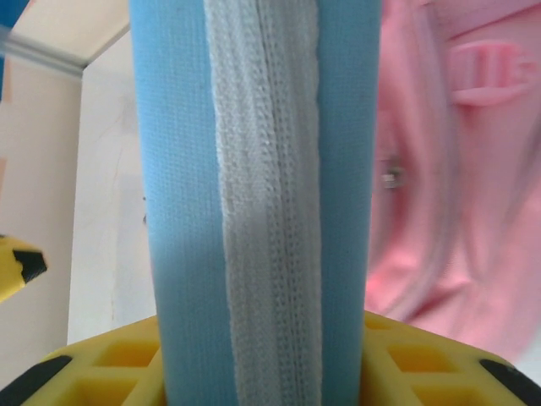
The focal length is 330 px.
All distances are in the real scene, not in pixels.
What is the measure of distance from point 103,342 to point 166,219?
3.6 cm

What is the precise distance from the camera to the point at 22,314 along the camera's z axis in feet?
2.177

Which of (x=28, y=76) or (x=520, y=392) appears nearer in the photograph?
(x=520, y=392)

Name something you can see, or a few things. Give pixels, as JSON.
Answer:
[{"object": "bag", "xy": [456, 212]}]

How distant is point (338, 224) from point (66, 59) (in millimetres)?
899

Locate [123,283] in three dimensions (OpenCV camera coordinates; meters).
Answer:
(-0.236, 0.131, 0.537)

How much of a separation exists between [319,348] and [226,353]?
15 millimetres

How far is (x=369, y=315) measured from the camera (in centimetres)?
8.4

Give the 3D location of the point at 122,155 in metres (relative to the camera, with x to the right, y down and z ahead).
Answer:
(-0.255, -0.084, 0.578)

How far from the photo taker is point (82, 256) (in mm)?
660

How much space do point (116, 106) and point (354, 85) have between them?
2.144 ft

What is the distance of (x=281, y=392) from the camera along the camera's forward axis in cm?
5.4

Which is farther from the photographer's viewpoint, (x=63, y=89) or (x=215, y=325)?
(x=63, y=89)

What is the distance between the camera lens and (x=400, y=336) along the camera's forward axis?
0.238 feet

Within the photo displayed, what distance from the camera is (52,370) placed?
0.059m

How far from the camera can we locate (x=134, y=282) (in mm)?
515

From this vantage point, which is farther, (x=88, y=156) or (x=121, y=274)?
(x=88, y=156)

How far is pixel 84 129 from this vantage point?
0.710m
